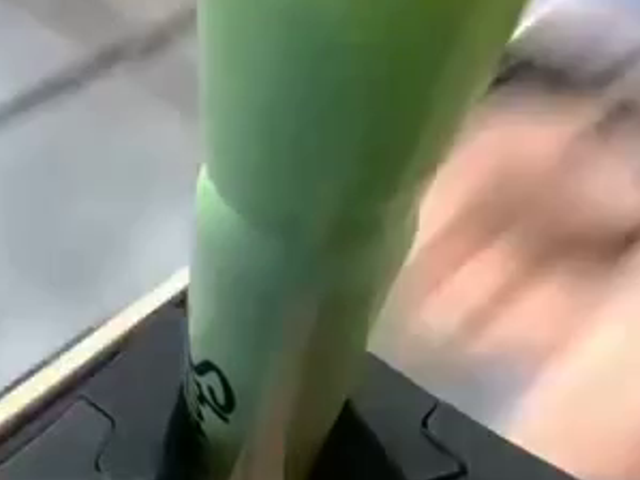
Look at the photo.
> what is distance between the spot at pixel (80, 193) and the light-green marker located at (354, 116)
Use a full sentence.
From the spot at pixel (80, 193) to the light-green marker located at (354, 116) it is 1.88 metres.
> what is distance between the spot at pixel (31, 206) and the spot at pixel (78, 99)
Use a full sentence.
From the spot at pixel (31, 206) to the spot at pixel (78, 99) it is 0.50 metres.
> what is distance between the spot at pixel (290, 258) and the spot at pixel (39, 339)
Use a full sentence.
From the spot at pixel (290, 258) to the spot at pixel (39, 339) it is 1.56 metres.
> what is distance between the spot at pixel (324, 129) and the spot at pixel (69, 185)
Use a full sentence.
From the spot at pixel (324, 129) to the spot at pixel (69, 185) it is 1.91 metres.
